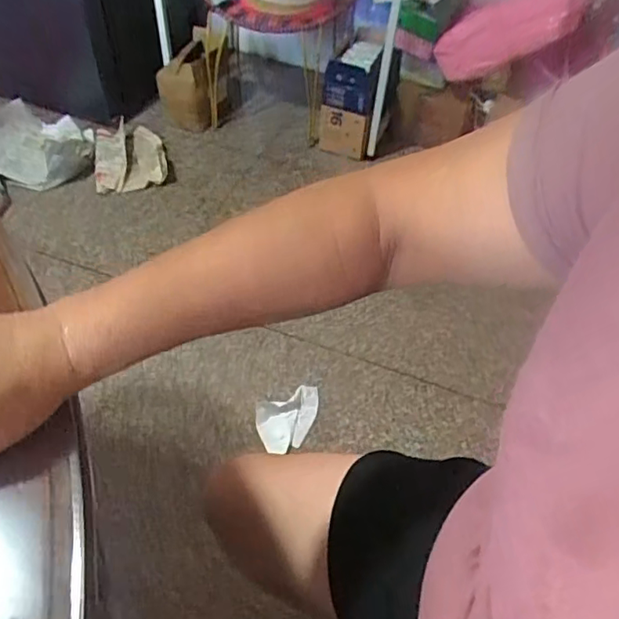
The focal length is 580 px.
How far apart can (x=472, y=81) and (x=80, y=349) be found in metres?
1.469

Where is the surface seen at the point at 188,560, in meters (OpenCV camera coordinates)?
(-0.208, 0.432, 0.984)

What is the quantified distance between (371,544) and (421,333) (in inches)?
31.16

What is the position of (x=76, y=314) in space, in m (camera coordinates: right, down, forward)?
(-0.122, 0.003, 0.310)

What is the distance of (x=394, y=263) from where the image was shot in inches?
13.81

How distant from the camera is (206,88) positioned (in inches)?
56.63

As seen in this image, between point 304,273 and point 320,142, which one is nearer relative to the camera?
point 304,273

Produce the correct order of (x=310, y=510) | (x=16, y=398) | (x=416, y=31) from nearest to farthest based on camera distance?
(x=16, y=398) < (x=310, y=510) < (x=416, y=31)

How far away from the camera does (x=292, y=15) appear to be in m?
1.428

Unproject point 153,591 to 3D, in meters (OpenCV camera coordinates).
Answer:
(-0.253, 0.459, 0.934)

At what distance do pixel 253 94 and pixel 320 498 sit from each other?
1.439 metres

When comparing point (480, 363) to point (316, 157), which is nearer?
point (480, 363)

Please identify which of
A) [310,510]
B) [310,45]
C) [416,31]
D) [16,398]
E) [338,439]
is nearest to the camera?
[16,398]

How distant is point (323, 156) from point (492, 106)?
489 mm

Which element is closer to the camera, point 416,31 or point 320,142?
point 416,31

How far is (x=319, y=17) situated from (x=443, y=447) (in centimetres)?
106.8

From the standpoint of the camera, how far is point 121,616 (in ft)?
2.956

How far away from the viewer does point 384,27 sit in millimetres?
1382

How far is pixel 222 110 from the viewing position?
5.452ft

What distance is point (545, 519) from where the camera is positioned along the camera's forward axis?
0.229 metres

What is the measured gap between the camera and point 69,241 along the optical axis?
1.418 m

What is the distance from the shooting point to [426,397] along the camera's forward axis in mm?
1221

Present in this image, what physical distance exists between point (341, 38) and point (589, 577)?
1.544 metres
